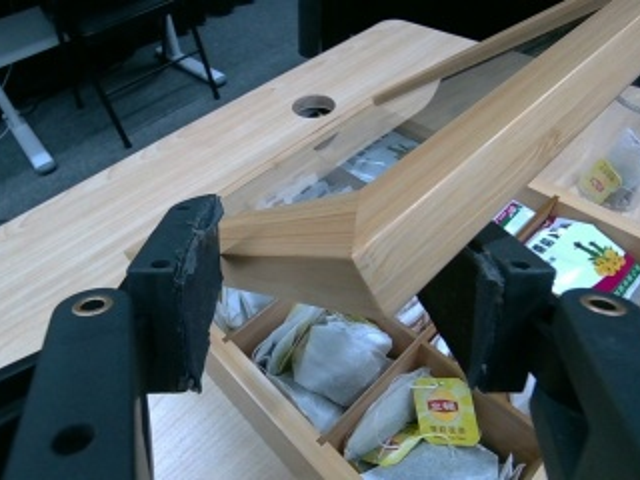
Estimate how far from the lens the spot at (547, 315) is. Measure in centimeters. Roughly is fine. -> approx. 8cm
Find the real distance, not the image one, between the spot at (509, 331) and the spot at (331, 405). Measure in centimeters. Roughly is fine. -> approx. 17cm
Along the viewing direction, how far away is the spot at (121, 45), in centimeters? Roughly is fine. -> approx. 209cm
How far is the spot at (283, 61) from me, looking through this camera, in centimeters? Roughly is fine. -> approx. 203cm
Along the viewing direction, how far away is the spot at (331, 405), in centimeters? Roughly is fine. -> approx. 23cm
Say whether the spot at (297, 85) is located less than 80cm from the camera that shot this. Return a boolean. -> true
